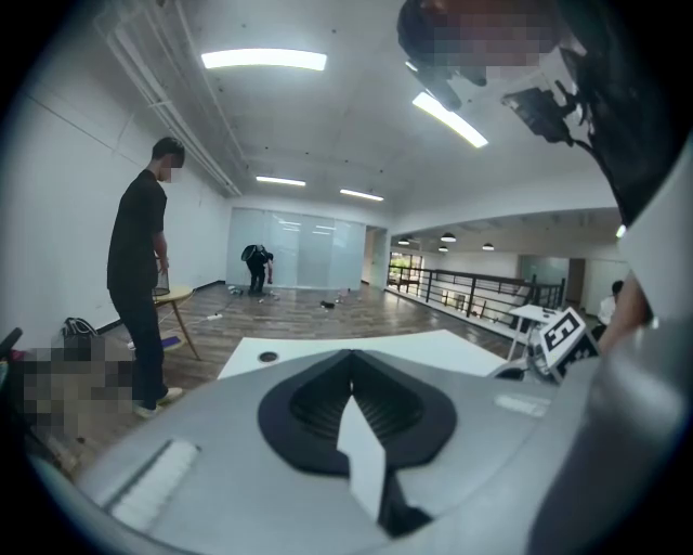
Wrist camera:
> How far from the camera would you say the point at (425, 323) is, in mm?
The camera is 2693 mm from the point at (425, 323).
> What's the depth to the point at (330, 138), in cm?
280.6 cm.
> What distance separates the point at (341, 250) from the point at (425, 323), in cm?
About 315.5 cm apart.
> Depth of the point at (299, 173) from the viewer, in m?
Approximately 4.089 m.
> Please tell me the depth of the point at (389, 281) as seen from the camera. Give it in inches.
It's roughly 218.2 in from the lens.
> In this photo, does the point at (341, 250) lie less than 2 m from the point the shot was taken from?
No
